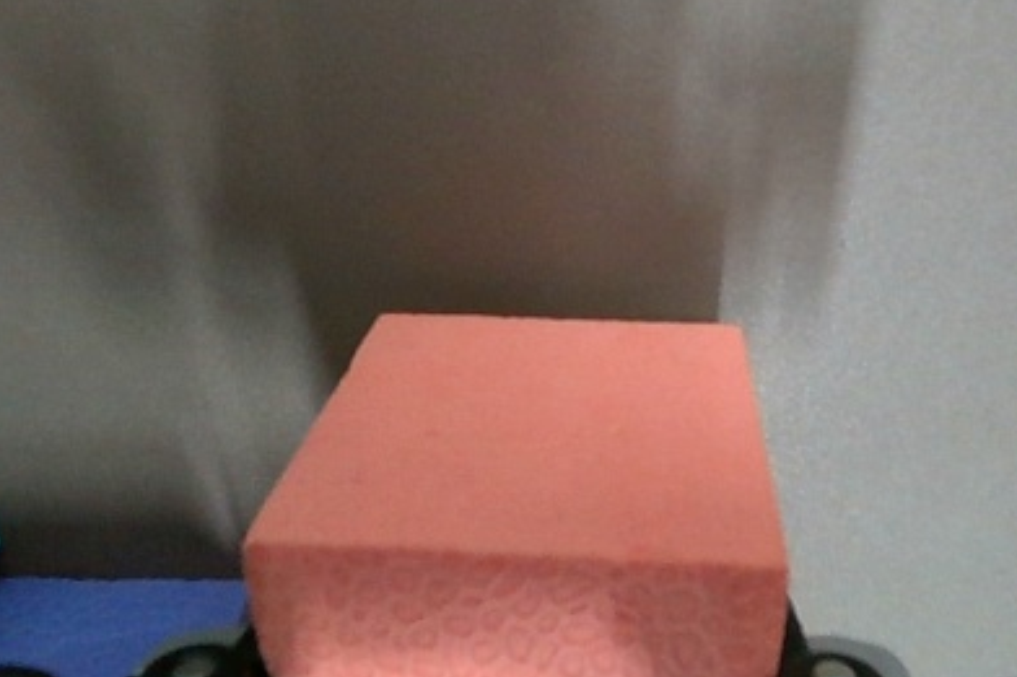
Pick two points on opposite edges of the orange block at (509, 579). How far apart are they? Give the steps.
Actual span ≈ 5.9 cm
Endpoints: (247, 579), (784, 579)
Apparent span = 784 − 247 = 537 px
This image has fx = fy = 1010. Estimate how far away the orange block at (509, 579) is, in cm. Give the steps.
Depth = focal length × actual span / apparent span = 1010 × 5.9 / 537 = 11.1 cm
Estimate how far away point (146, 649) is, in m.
0.183
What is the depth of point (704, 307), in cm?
17.5
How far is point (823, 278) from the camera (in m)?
0.173
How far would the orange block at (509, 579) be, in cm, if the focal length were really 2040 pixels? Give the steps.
Depth = focal length × actual span / apparent span = 2040 × 5.9 / 537 = 22.4 cm
